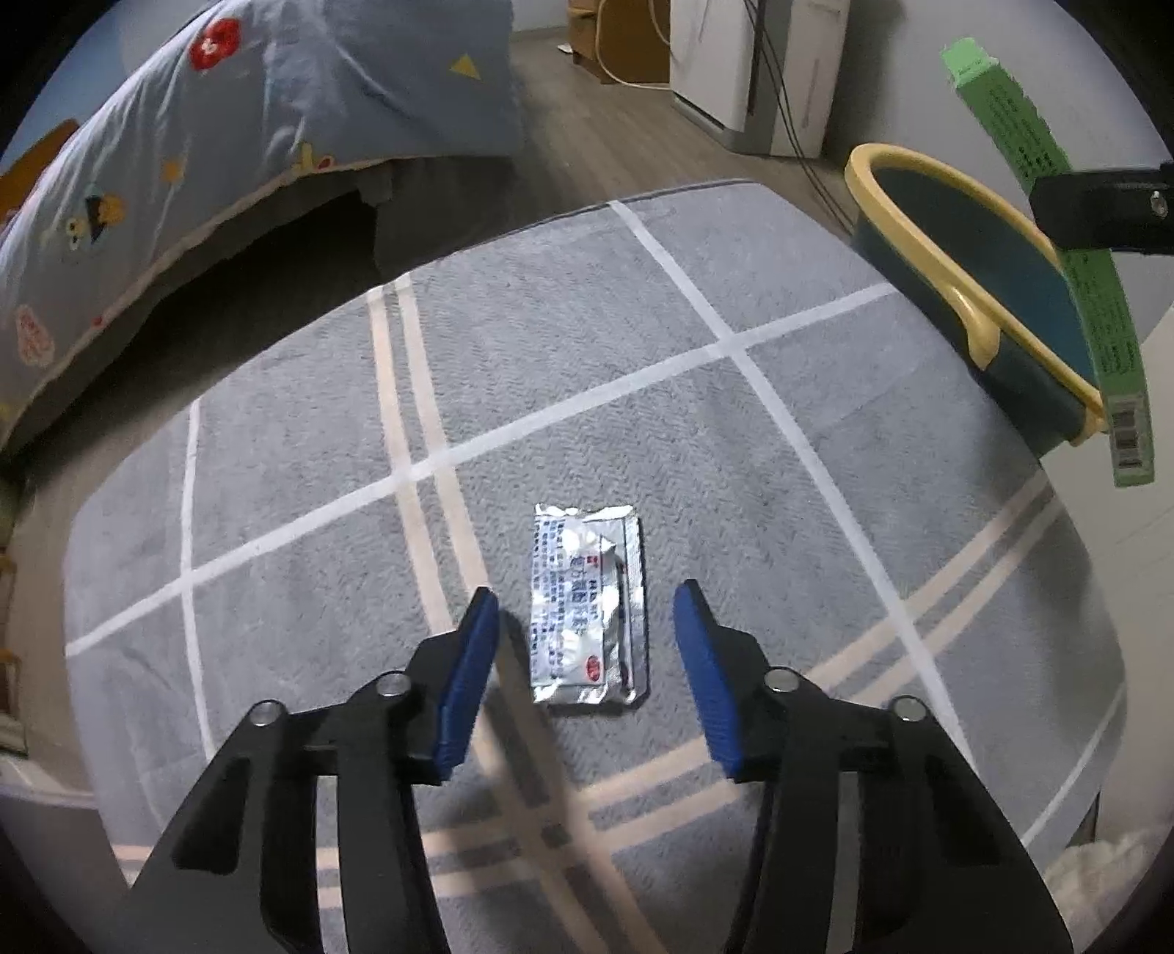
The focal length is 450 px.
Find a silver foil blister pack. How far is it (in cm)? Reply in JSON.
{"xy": [588, 630], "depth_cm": 11.8}
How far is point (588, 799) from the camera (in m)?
0.104
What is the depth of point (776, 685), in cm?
7.4
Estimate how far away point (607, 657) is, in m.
0.116
